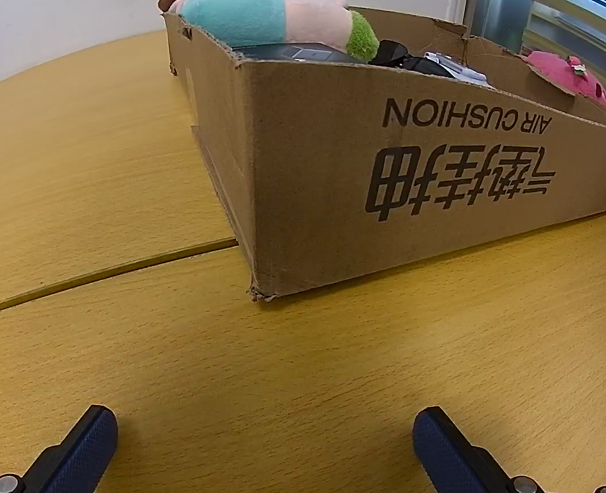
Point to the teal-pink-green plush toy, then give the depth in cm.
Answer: [271, 19], 18.9 centimeters
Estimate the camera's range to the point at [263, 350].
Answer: 12.3 centimeters
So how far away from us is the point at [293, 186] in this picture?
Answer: 10.7 centimeters
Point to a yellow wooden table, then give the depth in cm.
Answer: [213, 369], 11.5 centimeters
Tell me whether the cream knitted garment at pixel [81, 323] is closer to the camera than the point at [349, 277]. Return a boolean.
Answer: I can't see the cream knitted garment here.
